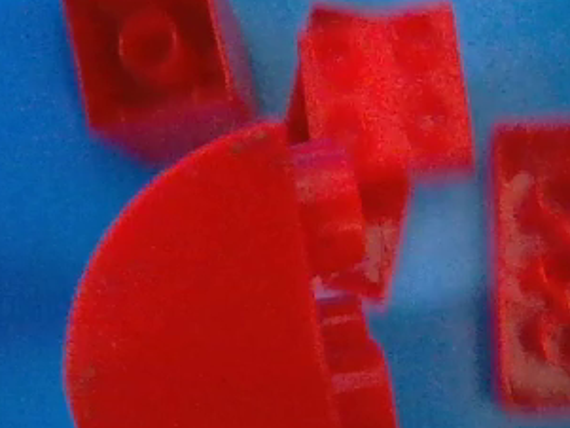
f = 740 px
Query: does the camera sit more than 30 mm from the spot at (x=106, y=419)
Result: Yes
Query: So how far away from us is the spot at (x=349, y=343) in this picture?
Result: 69 mm
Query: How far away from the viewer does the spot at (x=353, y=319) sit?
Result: 73 mm
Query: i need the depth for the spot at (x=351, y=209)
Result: 65 mm
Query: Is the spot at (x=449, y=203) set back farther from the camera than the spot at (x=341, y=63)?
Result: Yes
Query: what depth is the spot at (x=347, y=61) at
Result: 145 mm
